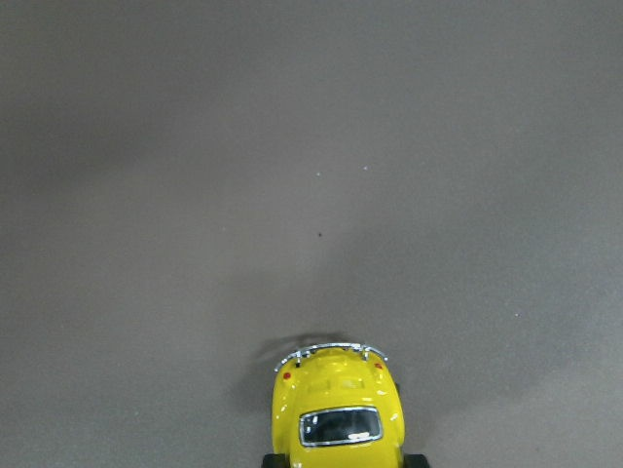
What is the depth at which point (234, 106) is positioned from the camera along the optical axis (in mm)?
188

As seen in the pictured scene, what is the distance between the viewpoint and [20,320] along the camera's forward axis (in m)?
0.18

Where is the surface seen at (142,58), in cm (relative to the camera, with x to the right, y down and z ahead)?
(-7.1, -7.4, 19.0)

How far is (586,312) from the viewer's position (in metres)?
0.18

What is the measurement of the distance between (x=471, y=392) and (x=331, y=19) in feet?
0.54

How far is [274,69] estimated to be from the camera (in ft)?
0.62

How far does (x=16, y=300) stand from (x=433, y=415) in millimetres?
171

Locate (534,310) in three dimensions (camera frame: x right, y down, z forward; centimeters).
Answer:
(9.0, 3.0, 18.2)

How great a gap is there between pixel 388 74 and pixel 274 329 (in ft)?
0.38

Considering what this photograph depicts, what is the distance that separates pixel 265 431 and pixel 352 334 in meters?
0.05

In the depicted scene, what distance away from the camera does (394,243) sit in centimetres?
18.4

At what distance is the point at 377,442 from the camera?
14.7 cm

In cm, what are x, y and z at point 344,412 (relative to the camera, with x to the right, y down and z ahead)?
(1.1, 5.9, 15.1)

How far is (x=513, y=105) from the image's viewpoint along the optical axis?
0.19 m

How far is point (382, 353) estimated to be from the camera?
178 mm

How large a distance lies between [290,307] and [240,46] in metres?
0.11

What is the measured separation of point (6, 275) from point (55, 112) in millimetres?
69

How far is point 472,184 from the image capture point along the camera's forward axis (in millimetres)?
186
